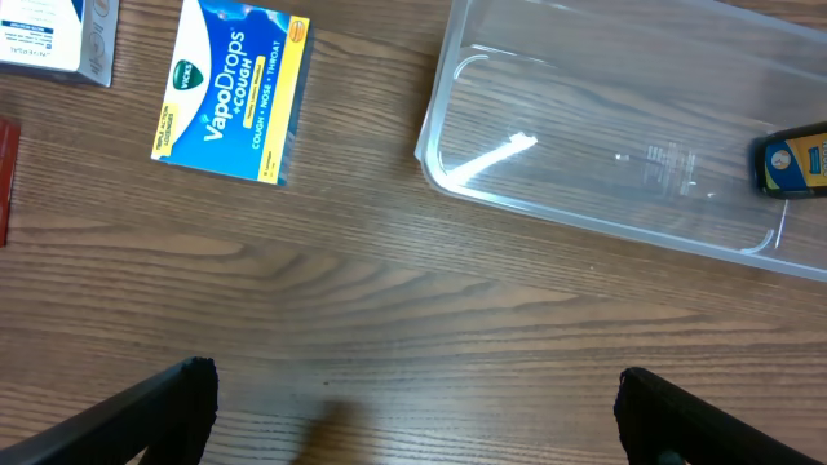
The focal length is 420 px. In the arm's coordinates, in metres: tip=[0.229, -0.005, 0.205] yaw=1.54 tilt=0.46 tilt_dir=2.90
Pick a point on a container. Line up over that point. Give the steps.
Container: pixel (607, 101)
Where the gripper would land: (382, 275)
Offset right in the picture ≈ 0.173 m
Offset up in the picture ≈ 0.135 m
Picture right, in the arm's axes = (cos(yaw), sin(yaw)) = (cos(1.54), sin(1.54)) = (0.031, 1.000)
Picture up, in the arm's axes = (-sin(yaw), cos(yaw)) = (-1.000, 0.031)
Move = offset right * picture right + offset up * picture up = 0.173 * (0.031, 1.000) + 0.135 * (-1.000, 0.031) = (-0.130, 0.177) m
New position = tip + move = (0.229, -0.005) + (-0.130, 0.177) = (0.099, 0.172) m
Distance to move = sqrt((-0.130)^2 + 0.177^2) = 0.220 m
Lined up already (within 0.02 m)? 0.220 >= 0.02, so no
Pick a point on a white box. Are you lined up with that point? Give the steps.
White box: pixel (56, 31)
Where the gripper would land: (382, 275)
Offset right in the picture ≈ -0.200 m
Offset up in the picture ≈ 0.151 m
Picture right, in the arm's axes = (cos(yaw), sin(yaw)) = (cos(1.54), sin(1.54)) = (0.031, 1.000)
Picture up, in the arm's axes = (-sin(yaw), cos(yaw)) = (-1.000, 0.031)
Move = offset right * picture right + offset up * picture up = -0.200 * (0.031, 1.000) + 0.151 * (-1.000, 0.031) = (-0.157, -0.195) m
New position = tip + move = (0.229, -0.005) + (-0.157, -0.195) = (0.072, -0.200) m
Distance to move = sqrt((-0.157)^2 + (-0.195)^2) = 0.250 m
Lined up (within 0.02 m)? 0.250 >= 0.02, so no
